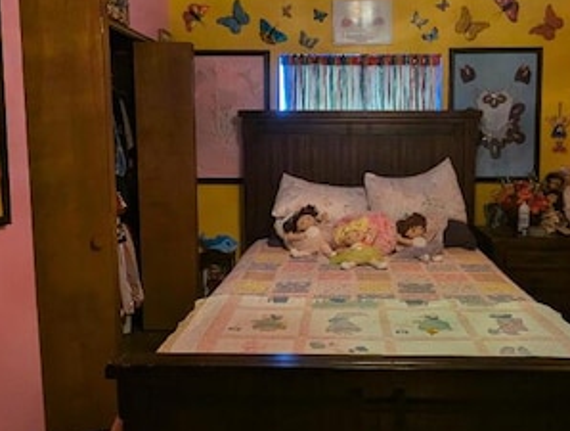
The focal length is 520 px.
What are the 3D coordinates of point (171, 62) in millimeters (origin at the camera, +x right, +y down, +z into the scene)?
(-682, -947, 3208)

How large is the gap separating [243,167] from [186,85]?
690 millimetres

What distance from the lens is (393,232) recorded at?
9.68ft

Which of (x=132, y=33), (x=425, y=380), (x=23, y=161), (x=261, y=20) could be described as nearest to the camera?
(x=425, y=380)

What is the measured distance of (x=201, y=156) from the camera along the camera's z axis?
374cm

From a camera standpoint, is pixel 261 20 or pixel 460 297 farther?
pixel 261 20

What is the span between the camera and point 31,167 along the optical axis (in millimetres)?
2230

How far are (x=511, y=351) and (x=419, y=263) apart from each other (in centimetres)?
112

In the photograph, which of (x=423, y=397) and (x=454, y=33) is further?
(x=454, y=33)

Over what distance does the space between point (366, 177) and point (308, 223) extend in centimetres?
55

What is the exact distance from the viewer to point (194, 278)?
135 inches

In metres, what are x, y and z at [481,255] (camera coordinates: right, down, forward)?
(1.13, 0.22, 2.92)

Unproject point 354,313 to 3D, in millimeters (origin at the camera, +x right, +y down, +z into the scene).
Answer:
(286, 380, 2077)

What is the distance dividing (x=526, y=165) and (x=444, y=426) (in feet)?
8.01

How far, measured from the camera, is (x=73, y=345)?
237cm

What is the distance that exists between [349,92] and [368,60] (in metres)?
0.26

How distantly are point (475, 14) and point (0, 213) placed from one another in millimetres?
3006

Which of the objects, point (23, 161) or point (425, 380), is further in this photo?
point (23, 161)

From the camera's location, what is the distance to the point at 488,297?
2.21m

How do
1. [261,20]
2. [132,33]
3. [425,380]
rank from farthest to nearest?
[261,20] > [132,33] > [425,380]

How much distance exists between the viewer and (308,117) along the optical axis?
3442mm

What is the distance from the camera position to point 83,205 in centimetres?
230

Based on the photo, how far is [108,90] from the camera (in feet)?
7.51
